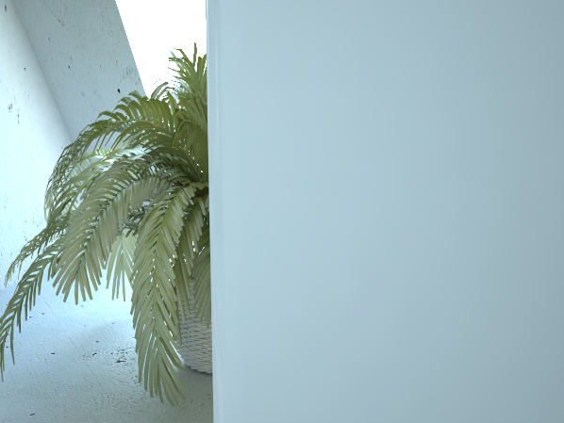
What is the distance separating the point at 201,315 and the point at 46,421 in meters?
0.45

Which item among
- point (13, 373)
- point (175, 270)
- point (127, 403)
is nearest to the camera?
point (175, 270)

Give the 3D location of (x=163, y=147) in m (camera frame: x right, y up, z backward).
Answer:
(-0.31, 0.17, -2.16)

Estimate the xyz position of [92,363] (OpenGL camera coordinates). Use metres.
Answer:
(-0.54, -0.43, -2.36)

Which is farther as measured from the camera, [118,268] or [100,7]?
[100,7]

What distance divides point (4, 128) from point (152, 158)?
1170 millimetres

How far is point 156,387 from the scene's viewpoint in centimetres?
190

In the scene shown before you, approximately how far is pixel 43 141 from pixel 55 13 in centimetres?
55

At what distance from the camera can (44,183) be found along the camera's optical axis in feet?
11.1

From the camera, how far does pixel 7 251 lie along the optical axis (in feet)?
10.2

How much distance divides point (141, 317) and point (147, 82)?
5.38 ft

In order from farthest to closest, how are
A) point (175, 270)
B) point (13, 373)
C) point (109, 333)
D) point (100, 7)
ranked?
point (100, 7) → point (109, 333) → point (13, 373) → point (175, 270)

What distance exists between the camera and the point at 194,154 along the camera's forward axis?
217 cm

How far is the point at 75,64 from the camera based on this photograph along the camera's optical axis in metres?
3.25

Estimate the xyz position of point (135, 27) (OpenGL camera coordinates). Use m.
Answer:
(-0.57, 0.71, -3.17)

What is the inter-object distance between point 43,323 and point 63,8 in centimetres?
118

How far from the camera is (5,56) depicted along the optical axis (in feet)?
9.94

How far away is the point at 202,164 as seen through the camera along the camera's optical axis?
7.19 feet

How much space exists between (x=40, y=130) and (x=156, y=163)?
1376 mm

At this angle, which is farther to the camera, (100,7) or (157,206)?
(100,7)

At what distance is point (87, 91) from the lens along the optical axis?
3.35 meters

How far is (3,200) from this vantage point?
3063 millimetres

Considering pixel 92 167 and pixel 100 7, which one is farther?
pixel 100 7
